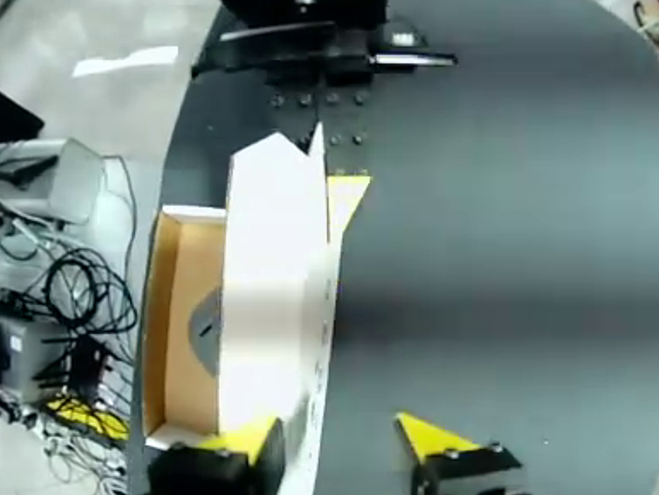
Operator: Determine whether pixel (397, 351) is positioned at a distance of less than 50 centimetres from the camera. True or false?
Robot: True
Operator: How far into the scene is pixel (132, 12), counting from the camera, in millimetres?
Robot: Approximately 1229 millimetres.
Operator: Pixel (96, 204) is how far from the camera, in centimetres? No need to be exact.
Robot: Somewhere near 97 centimetres.
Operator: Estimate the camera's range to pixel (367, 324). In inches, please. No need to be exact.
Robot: I'd say 12 inches.
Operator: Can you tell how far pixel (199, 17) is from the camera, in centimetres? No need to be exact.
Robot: Somewhere near 121 centimetres.
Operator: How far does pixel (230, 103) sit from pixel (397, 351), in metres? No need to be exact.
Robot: My estimate is 0.28 metres.
